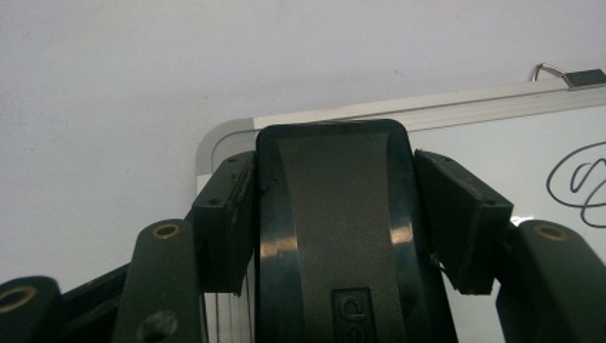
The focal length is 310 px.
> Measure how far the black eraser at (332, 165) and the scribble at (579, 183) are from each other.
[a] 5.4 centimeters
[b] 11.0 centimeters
b
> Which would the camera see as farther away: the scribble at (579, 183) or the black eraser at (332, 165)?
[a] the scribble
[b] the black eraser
a
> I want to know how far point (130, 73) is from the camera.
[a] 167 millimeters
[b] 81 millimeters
a
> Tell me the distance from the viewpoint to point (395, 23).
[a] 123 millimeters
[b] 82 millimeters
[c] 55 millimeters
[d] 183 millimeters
d
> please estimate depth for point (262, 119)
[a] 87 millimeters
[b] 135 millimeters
b
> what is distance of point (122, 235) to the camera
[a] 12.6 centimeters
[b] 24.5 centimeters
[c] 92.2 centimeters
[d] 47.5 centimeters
a
